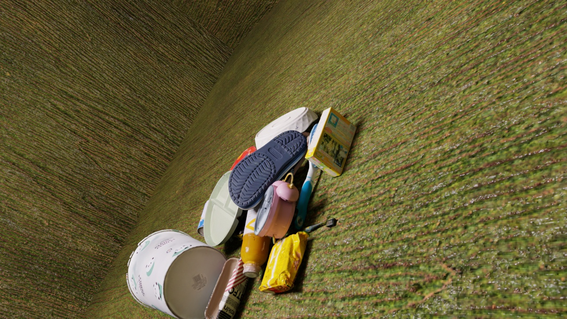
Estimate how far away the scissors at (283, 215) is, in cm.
96.2
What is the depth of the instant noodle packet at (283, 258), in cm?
85.2
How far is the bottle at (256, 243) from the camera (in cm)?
97.7
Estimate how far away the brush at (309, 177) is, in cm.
97.5
